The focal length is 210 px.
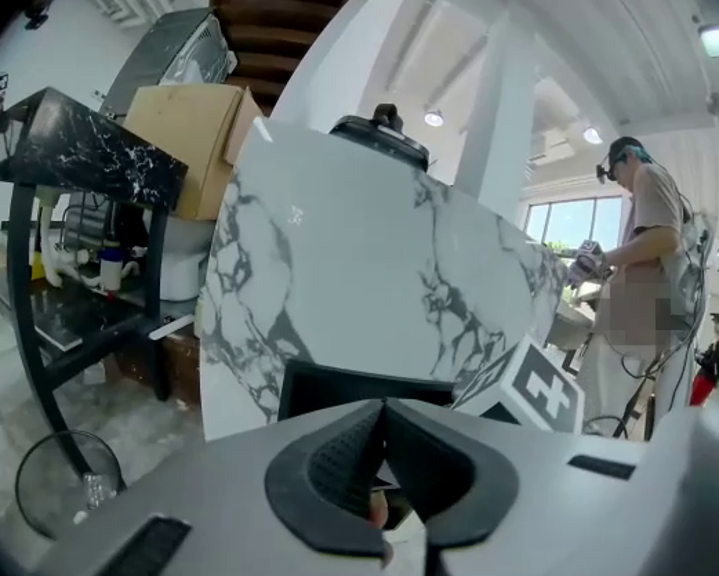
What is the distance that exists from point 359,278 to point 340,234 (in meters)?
0.042

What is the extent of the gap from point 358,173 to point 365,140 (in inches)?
34.87

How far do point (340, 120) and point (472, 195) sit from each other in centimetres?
65.7

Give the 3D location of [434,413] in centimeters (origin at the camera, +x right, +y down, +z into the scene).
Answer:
(3.3, 5.7, 8.1)

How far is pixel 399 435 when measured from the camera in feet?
0.271

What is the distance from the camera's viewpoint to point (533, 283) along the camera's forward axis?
0.712 feet

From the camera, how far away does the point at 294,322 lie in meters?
0.185

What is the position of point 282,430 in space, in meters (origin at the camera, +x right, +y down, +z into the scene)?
(-0.033, 0.058, 0.073)

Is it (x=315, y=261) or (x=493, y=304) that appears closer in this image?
(x=315, y=261)

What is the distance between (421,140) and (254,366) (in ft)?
21.796

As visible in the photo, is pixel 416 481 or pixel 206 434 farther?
pixel 206 434

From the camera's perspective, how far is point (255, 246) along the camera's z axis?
0.555 ft

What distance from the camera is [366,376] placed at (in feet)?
0.651

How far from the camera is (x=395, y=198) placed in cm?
17.8

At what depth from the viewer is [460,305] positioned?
205 millimetres

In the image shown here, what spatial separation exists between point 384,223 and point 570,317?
29.46 inches

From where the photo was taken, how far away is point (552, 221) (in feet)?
15.346

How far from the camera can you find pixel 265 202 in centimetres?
16.4

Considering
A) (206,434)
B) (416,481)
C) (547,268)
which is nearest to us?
(416,481)

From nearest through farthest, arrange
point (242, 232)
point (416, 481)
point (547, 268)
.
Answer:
point (416, 481)
point (242, 232)
point (547, 268)

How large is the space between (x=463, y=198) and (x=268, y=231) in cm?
18.4

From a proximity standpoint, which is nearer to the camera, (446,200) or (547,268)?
(446,200)

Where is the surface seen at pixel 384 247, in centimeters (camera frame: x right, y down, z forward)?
(2.2, -3.6, 18.5)
